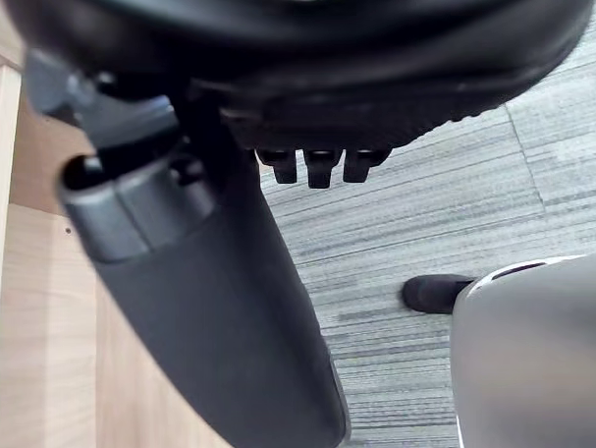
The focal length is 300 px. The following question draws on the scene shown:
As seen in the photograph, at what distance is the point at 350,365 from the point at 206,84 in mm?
595

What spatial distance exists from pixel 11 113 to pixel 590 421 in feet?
1.574

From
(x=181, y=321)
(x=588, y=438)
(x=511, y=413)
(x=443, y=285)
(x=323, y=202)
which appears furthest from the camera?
(x=323, y=202)

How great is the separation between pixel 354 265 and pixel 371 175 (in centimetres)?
19.0

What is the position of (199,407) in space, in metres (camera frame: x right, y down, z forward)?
(-0.025, 0.046, 0.075)

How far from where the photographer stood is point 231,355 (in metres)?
0.070

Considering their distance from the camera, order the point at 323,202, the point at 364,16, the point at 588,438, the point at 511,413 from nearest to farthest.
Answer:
the point at 364,16 → the point at 588,438 → the point at 511,413 → the point at 323,202

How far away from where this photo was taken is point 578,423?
106mm

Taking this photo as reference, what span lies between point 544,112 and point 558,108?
22 millimetres

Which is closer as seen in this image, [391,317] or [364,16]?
[364,16]

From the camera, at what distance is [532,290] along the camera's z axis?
6.18 inches

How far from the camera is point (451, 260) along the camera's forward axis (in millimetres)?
539

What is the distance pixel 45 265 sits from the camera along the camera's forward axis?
2.023ft

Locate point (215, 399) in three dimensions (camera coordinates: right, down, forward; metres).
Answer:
(-0.021, 0.044, 0.074)

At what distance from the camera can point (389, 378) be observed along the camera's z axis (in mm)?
532

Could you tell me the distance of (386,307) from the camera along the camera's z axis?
55.8 centimetres

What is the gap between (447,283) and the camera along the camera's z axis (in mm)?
502

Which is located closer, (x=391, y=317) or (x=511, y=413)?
(x=511, y=413)

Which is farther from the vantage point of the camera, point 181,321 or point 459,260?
point 459,260

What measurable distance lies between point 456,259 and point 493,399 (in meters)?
0.437

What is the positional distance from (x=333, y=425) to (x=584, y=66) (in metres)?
0.732

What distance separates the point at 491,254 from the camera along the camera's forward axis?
1.703 ft

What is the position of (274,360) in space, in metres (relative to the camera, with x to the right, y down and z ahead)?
(-0.006, 0.034, 0.075)
